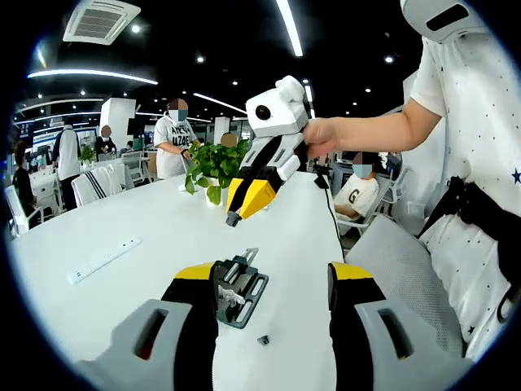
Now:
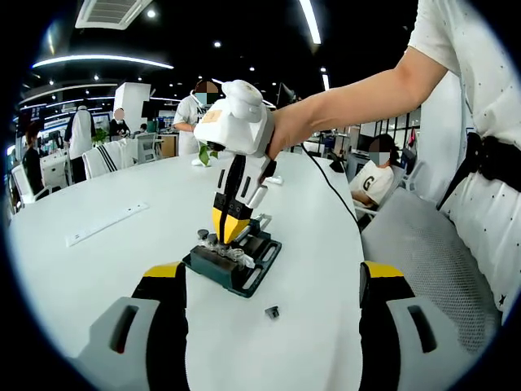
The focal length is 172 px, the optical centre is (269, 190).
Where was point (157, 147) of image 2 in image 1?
[144, 165]
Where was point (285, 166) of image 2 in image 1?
hidden
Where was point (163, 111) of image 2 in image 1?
[148, 125]
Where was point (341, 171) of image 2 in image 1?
[325, 187]
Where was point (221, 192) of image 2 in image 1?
moved
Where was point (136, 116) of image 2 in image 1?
[122, 133]
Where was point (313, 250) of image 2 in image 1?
[298, 280]
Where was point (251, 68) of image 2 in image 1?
[234, 82]
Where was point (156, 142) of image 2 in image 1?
[143, 160]
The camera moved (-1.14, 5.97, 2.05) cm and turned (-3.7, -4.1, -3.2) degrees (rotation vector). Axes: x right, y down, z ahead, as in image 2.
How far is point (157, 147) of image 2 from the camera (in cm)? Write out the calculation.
Match in image 1: (144, 165)
Lens distortion: too large to triangulate
Estimated depth ~ 260.6 cm
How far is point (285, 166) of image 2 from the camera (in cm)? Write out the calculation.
Match in image 1: hidden, so can't triangulate
Estimated depth ~ 112.0 cm
